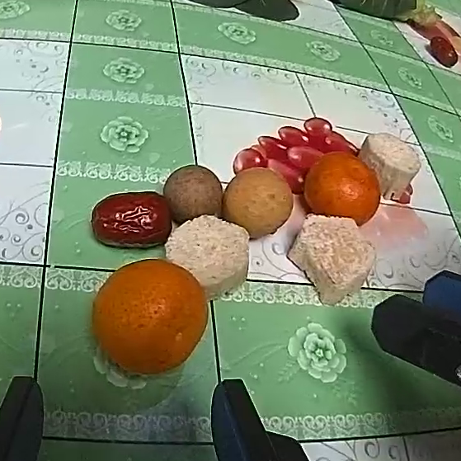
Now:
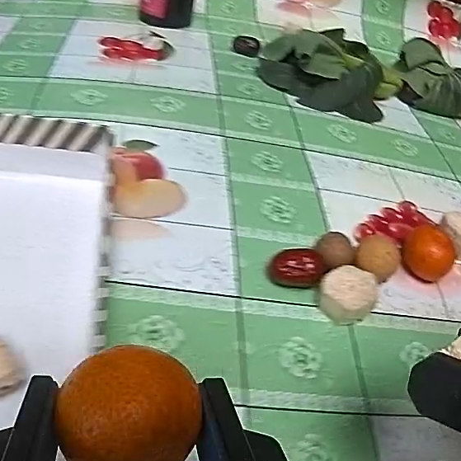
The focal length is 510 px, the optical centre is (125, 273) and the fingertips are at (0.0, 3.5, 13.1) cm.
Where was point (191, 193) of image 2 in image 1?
[9, 120]
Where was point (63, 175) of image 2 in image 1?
out of view
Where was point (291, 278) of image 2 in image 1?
[121, 237]
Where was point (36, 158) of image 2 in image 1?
out of view
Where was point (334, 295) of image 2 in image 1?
[183, 262]
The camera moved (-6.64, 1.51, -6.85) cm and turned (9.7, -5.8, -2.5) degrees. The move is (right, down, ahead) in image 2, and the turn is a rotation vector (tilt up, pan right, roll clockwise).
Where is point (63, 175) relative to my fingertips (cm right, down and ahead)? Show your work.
Same point in image 1: out of view, so can't triangulate
Depth by eye ≈ 28.7 cm
Right of the camera = (x − centre x) × depth ÷ focal length = (63 − 125) × 28.7 ÷ 510 = -3.5 cm
Down from the camera = (y − centre y) × depth ÷ focal length = (175 − 273) × 28.7 ÷ 510 = -5.5 cm
From the fingertips = (right, down, depth) − fingertips = (-3.5, -5.5, 28.7) − (0.0, 3.5, 13.1) = (-3.5, -9.0, 15.6) cm
Between the fingers? no
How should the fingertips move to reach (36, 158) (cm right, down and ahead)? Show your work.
Same point in image 1: out of view, so can't triangulate
Depth by eye ≈ 28.2 cm
Right of the camera ≈ -5.1 cm
Down from the camera ≈ -6.5 cm
From the fingertips = (right, down, depth) − fingertips = (-5.1, -6.5, 28.2) − (0.0, 3.5, 13.1) = (-5.1, -10.0, 15.1) cm
Between the fingers? no
